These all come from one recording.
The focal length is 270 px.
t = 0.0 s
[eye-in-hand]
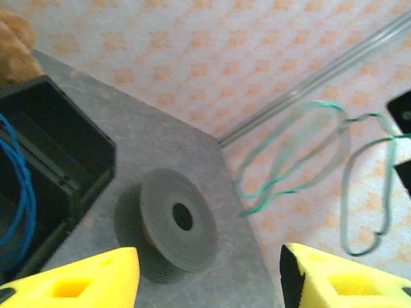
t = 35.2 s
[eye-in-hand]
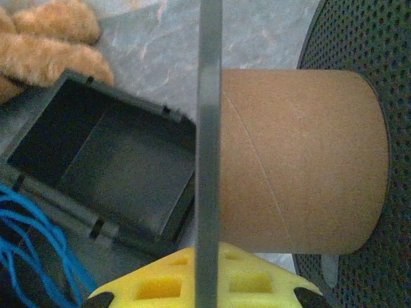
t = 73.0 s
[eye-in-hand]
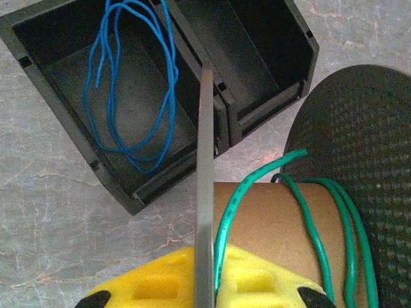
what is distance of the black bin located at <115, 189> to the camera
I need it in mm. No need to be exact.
215
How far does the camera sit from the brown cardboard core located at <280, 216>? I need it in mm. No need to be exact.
106
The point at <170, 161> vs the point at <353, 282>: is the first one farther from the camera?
Yes
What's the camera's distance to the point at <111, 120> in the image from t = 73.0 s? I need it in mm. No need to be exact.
273
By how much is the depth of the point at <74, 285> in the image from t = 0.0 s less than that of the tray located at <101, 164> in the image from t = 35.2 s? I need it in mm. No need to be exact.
248
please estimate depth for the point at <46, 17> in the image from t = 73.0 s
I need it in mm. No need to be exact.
207
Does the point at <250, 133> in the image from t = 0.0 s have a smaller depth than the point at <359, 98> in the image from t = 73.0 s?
No
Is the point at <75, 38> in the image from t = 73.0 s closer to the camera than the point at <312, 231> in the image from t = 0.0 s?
Yes
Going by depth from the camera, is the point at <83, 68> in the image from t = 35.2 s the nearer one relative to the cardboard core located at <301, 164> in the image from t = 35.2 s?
No
